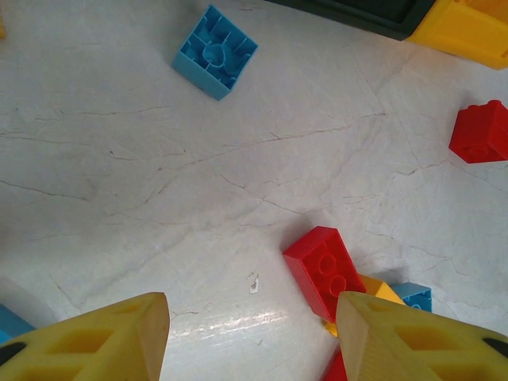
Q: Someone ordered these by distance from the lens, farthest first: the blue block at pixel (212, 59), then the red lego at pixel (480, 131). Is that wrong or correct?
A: Wrong.
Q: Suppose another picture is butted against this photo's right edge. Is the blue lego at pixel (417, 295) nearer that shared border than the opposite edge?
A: Yes.
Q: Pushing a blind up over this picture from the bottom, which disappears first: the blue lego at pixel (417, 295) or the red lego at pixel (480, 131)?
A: The blue lego.
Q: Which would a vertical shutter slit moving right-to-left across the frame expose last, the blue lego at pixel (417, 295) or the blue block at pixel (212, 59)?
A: The blue block.
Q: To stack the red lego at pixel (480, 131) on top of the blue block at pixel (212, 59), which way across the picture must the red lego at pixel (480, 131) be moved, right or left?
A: Left.
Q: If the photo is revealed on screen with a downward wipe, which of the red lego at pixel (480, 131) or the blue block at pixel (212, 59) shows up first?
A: The blue block.
